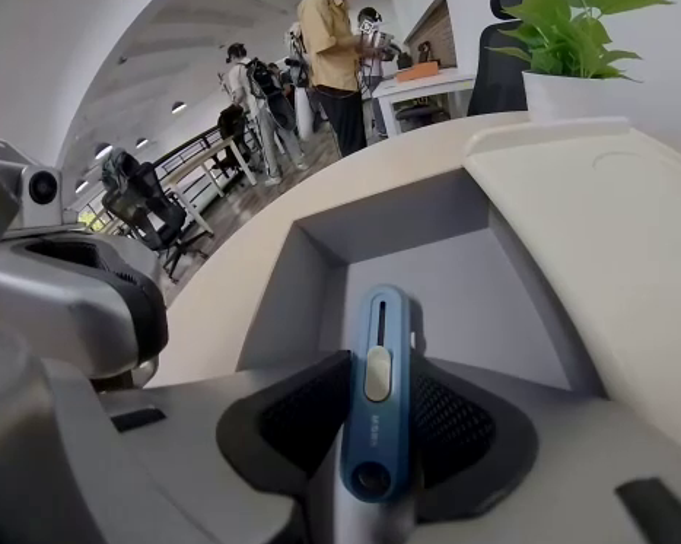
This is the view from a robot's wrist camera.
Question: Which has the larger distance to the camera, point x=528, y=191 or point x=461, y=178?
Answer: point x=461, y=178

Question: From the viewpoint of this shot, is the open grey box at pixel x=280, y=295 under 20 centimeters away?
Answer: yes

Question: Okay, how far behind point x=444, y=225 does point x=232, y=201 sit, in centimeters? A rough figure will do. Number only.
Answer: 263

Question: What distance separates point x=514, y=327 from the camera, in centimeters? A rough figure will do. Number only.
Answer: 10

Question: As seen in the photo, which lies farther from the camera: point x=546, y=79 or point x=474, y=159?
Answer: point x=546, y=79

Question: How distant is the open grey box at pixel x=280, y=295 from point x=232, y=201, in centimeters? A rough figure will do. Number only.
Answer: 314

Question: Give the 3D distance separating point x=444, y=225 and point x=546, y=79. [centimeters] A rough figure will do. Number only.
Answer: 23

